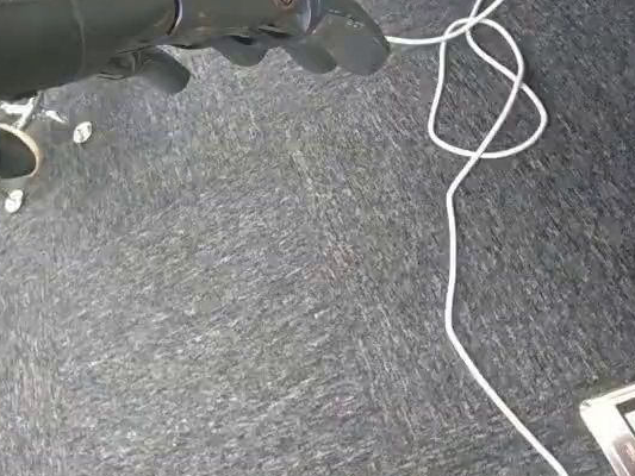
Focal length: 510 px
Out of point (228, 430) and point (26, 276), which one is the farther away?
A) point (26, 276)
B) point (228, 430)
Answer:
A
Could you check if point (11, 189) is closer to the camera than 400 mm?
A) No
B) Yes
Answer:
A
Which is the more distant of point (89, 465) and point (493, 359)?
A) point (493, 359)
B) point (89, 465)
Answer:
B
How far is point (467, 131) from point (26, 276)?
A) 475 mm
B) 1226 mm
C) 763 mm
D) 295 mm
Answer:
C
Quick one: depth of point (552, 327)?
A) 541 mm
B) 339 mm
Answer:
A
